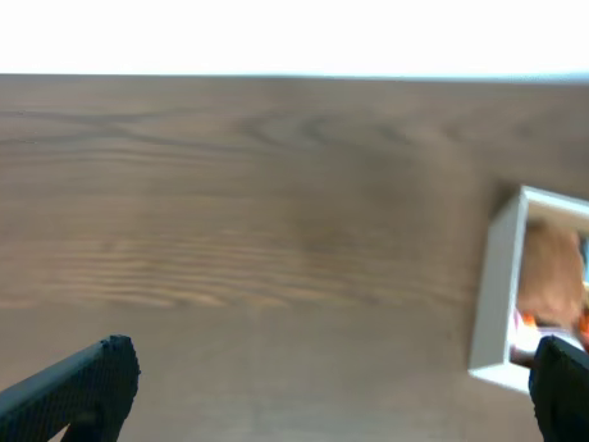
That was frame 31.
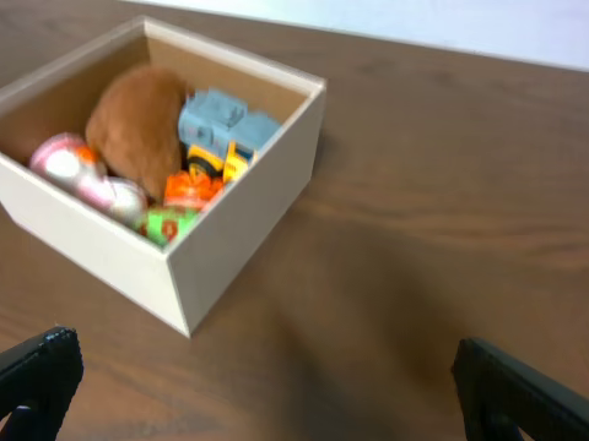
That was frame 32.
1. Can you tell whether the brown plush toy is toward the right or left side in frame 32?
Left
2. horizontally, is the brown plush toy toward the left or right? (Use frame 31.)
Right
